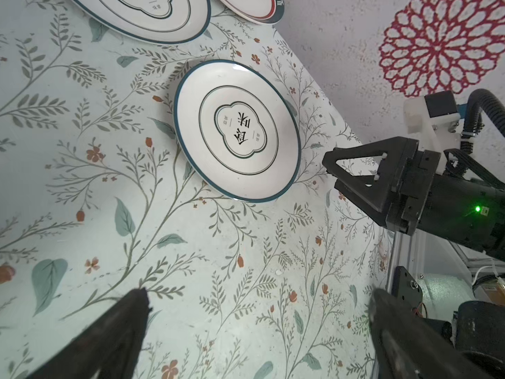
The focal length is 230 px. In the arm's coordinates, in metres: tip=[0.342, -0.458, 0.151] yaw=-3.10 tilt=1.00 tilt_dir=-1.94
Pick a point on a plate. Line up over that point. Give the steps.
Plate: pixel (236, 131)
Where the gripper would land: (166, 290)
Error right in the picture ≈ 0.060 m
Error up in the picture ≈ 0.171 m
Picture right, in the arm's axes = (cos(yaw), sin(yaw)) = (cos(-3.10), sin(-3.10)) = (-0.999, -0.042)
Picture up, in the arm's axes = (-sin(yaw), cos(yaw)) = (0.042, -0.999)
Move = error right × picture right + error up × picture up = 0.060 × (-0.999, -0.042) + 0.171 × (0.042, -0.999) = (-0.053, -0.173) m
New position = tip + move = (0.342, -0.458) + (-0.053, -0.173) = (0.289, -0.631) m
Length of the move = √((-0.053)² + (-0.173)²) = 0.181 m
Already lined up (within 0.02 m)? 0.181 ≥ 0.02, so no
